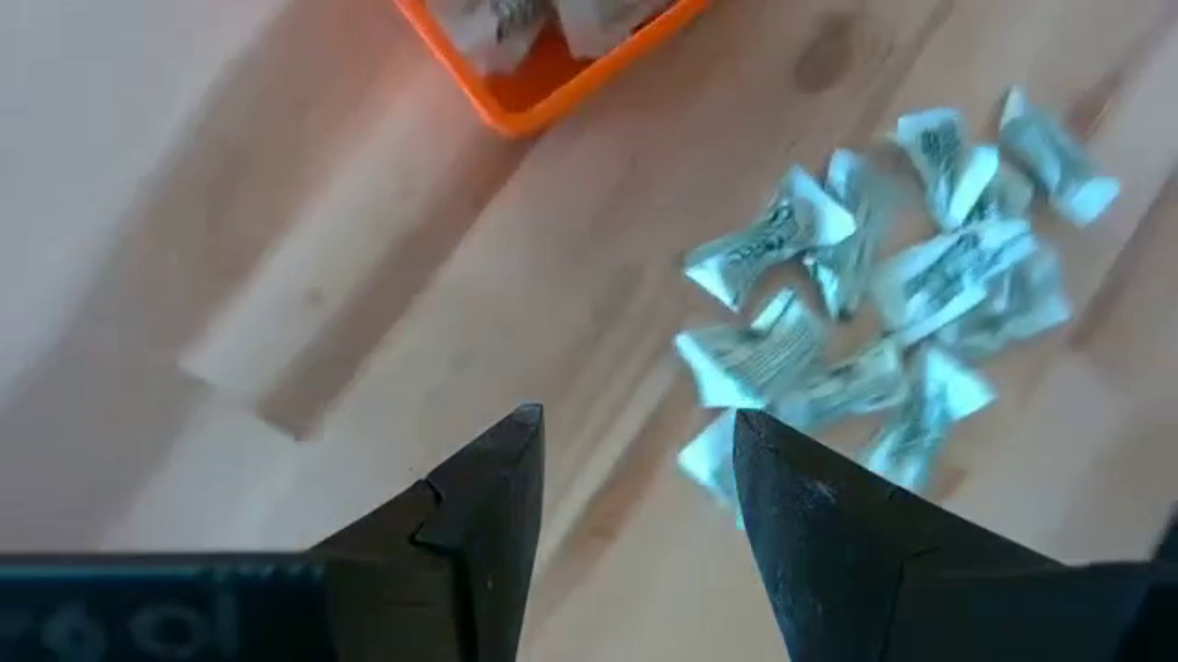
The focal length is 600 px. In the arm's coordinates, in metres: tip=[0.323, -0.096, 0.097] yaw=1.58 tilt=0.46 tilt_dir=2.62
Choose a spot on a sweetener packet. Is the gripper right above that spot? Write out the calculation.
Sweetener packet: at (750, 361)
Spot straight below the gripper: (555, 403)
Gap right in the image ≈ 0.066 m
Gap up in the image ≈ 0.014 m
Image right, in the arm's axes = (cos(yaw), sin(yaw)) = (cos(1.58), sin(1.58)) = (-0.009, 1.000)
Image up, in the arm's axes = (-sin(yaw), cos(yaw)) = (-1.000, -0.009)
Move = gap right * image right + gap up * image up = 0.066 * (-0.009, 1.000) + 0.014 * (-1.000, -0.009) = (-0.015, 0.066) m
New position = tip + move = (0.323, -0.096) + (-0.015, 0.066) = (0.308, -0.030) m
Length of the move = sqrt((-0.015)^2 + 0.066^2) = 0.068 m
Lined up (within 0.02 m)? 0.068 >= 0.02, so no
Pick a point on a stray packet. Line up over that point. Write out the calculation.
Stray packet: at (1081, 192)
Spot straight below the gripper: (555, 403)
Gap right in the image ≈ 0.214 m
Gap up in the image ≈ 0.083 m
Image right, in the arm's axes = (cos(yaw), sin(yaw)) = (cos(1.58), sin(1.58)) = (-0.009, 1.000)
Image up, in the arm's axes = (-sin(yaw), cos(yaw)) = (-1.000, -0.009)
Move = gap right * image right + gap up * image up = 0.214 * (-0.009, 1.000) + 0.083 * (-1.000, -0.009) = (-0.085, 0.213) m
New position = tip + move = (0.323, -0.096) + (-0.085, 0.213) = (0.238, 0.117) m
Length of the move = sqrt((-0.085)^2 + 0.213^2) = 0.229 m
Already lined up (within 0.02 m)? 0.229 >= 0.02, so no
